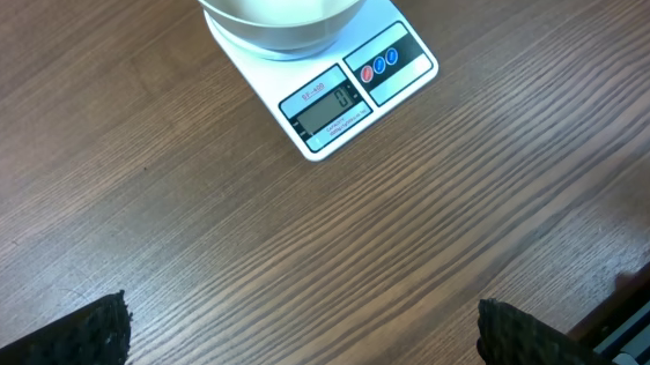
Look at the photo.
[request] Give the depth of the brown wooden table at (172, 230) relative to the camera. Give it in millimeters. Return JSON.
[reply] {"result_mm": 326}
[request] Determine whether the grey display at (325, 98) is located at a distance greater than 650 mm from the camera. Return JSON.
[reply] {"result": false}
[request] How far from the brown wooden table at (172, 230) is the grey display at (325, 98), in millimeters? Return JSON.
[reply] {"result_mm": 178}
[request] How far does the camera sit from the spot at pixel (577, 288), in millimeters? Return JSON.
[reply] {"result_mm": 333}
